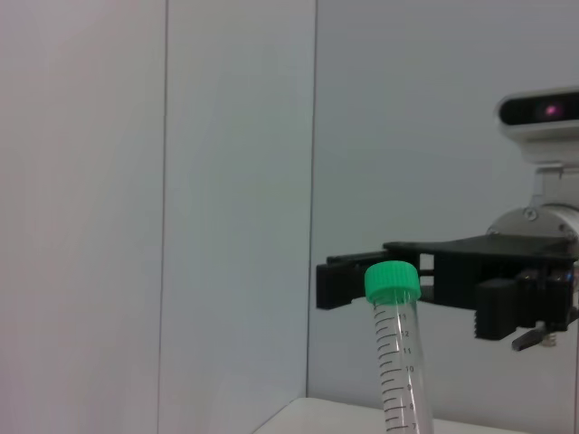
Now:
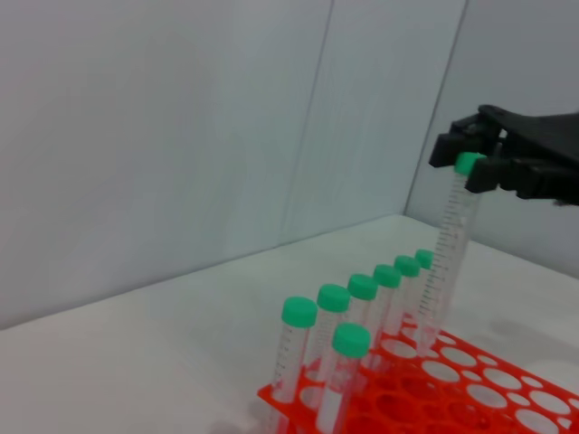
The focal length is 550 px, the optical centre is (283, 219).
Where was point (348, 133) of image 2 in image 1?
[220, 327]
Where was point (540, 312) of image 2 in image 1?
out of view
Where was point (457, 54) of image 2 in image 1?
[318, 210]
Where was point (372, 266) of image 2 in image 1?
out of view
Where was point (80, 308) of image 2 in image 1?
out of view
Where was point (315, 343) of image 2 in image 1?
out of view
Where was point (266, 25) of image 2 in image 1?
[79, 235]
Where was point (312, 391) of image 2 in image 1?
out of view
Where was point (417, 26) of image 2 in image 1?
[271, 192]
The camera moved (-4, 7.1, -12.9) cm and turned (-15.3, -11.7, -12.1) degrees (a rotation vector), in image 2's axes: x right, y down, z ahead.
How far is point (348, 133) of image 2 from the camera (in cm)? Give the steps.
Match in image 1: (220, 327)
Lens distortion: small
Corrected for the turn = (220, 327) rotated by (15.3, 11.7, 12.1) degrees = (327, 176)
Disparity in y = 176 - 133 = 43 px
Pixels from centre = 176 - 219 = -43 px
Depth = (focal length × move down - pixels from centre × move ahead) / disparity = (550 × 7.1 - (-43) × (-12.9)) / 43 = (3905 - 554.7) / 43 = 3350.3 / 43 = 77.9 cm
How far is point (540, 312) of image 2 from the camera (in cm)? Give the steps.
Match in image 1: out of view, so can't triangulate
Depth ≈ 71.5 cm
